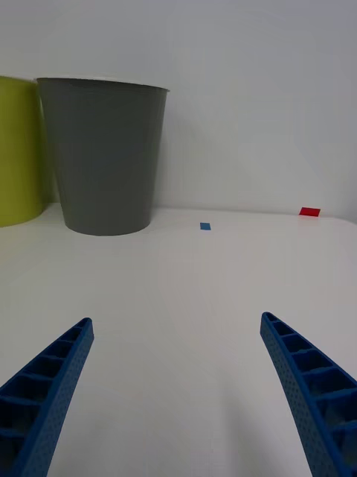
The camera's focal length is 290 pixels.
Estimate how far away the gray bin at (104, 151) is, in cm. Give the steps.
Real size ≈ 22.8 cm
Edges: (84, 232), (103, 80)
Size in pixels = √((103 - 84)² + (232 - 80)²) = 153 px
Distance = focal length × real size / size in pixels = 290 × 22.8 / 153 = 43.2 cm
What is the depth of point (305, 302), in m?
0.340
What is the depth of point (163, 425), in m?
0.192
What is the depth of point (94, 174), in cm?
43.5
